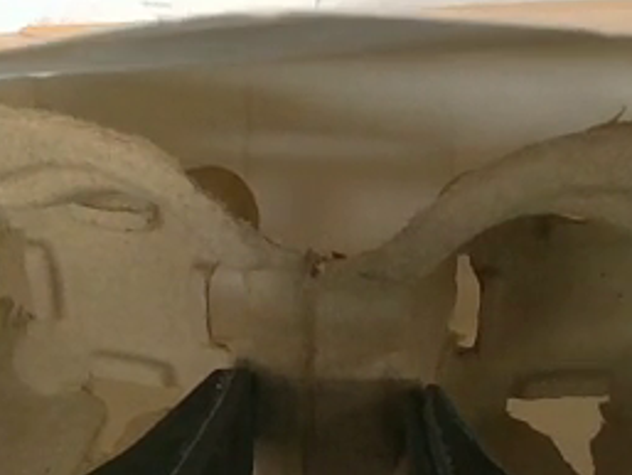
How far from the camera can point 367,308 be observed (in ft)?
0.455

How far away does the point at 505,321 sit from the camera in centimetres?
16.9

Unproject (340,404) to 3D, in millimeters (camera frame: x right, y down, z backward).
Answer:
(4, 25, -142)

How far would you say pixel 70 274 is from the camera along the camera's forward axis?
16.2 cm

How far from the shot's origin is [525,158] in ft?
0.441

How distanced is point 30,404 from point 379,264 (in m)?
0.079

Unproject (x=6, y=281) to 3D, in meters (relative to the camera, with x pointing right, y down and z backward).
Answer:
(-0.055, 0.008, -0.175)

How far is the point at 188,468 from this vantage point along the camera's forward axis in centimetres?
9.9

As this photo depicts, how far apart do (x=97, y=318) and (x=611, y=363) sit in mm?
94

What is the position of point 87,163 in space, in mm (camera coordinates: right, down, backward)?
(-31, -10, -135)

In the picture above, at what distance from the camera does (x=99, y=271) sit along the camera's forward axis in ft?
0.526

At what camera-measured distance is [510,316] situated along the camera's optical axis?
16.8cm

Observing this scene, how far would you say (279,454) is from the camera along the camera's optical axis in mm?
147

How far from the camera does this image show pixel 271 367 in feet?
0.465
